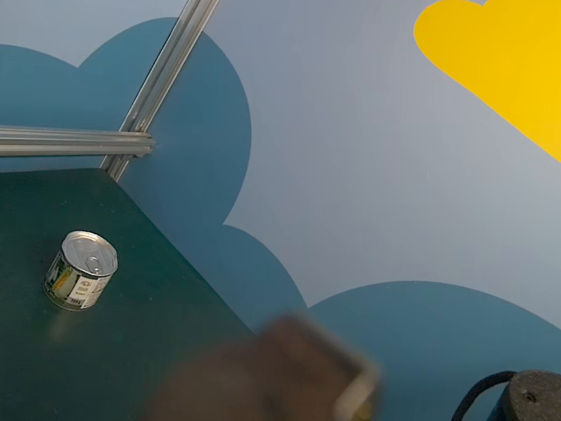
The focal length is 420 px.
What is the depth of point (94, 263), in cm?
51.4
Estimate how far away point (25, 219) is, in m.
0.58
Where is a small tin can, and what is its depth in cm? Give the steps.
Location: (81, 271)
Opposite edges: (55, 259), (105, 284)
Span in the image = sqrt((105 - 55)**2 + (284 - 259)**2) = 56 px
True span ~ 6.5 cm
Distance = focal length * true span / span in the image = 420 * 6.5 / 56 = 48.8 cm
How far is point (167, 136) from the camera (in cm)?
79.9
